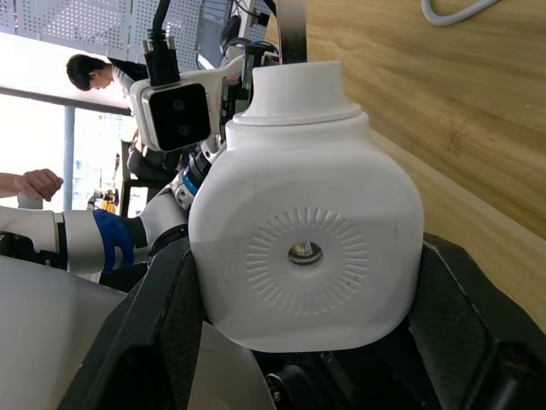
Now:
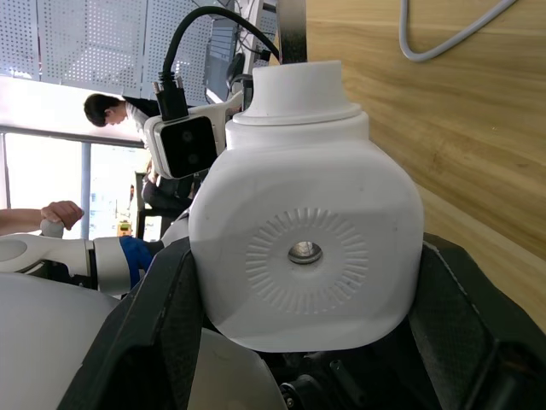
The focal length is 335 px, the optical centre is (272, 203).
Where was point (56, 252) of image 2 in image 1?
[19, 224]
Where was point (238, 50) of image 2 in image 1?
[234, 12]
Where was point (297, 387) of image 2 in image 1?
[285, 379]
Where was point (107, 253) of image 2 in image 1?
[78, 227]
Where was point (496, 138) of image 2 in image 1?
[530, 118]
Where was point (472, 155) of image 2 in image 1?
[498, 137]
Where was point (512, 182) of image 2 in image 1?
[545, 169]
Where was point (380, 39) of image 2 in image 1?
[398, 0]
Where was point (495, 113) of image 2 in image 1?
[531, 88]
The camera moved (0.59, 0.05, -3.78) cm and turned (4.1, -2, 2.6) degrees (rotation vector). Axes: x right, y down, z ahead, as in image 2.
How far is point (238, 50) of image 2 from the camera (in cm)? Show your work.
Match in image 1: (234, 12)
Lens distortion: small
Without the rotation = (234, 12) rotated by (-4.1, 2, -2.6) degrees = (239, 45)
Shift in y = 45 - 50 = -5 px, too small to triangulate
Depth ~ 93.8 cm
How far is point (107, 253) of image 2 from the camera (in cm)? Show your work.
Match in image 1: (78, 227)
Lens distortion: small
Without the rotation = (78, 227) rotated by (-4.1, 2, -2.6) degrees = (94, 259)
Shift in x = 94 - 107 = -13 px
Pixels from centre = 94 - 272 = -178 px
Depth = (focal length * move right - pixels from centre * move ahead) / shift = (335 * 0.59 - (-178) * (-3.78)) / (-13) = (197.65 - 672.84) / (-13) = -475.19 / (-13) = 36.6 cm
